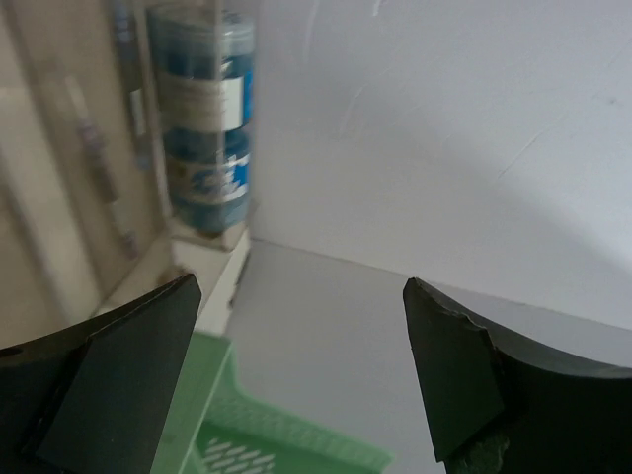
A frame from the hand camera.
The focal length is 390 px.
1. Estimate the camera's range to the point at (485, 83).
Around 377mm.
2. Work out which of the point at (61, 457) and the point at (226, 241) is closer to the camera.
It's the point at (61, 457).
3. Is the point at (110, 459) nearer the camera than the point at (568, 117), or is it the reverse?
Should be the point at (110, 459).
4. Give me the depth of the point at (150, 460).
It's about 110mm away.
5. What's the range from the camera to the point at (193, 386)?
The camera is 291mm from the point at (193, 386).
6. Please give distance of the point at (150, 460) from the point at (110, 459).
About 25mm.
